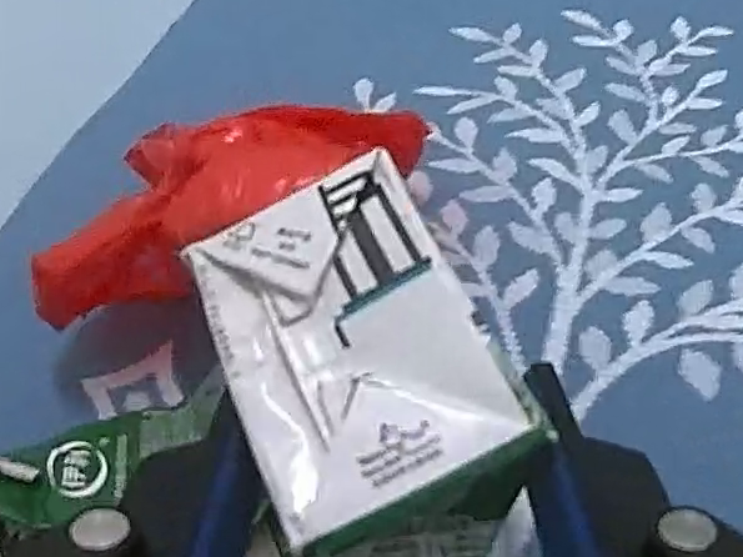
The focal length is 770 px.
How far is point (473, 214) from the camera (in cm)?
19.3
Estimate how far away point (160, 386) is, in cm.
16.8
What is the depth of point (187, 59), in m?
0.270
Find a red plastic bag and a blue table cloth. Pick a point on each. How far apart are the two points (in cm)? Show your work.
Red plastic bag: pixel (227, 169), depth ≈ 14.6 cm
Blue table cloth: pixel (727, 180), depth ≈ 18.8 cm
Gap across the image ≈ 12.0 cm
Depth gap = 18.8 − 14.6 = 4.2 cm
Straight-line distance = √(gap across the image² + depth gap²) = √(12.0² + 4.2²) = 12.7 cm
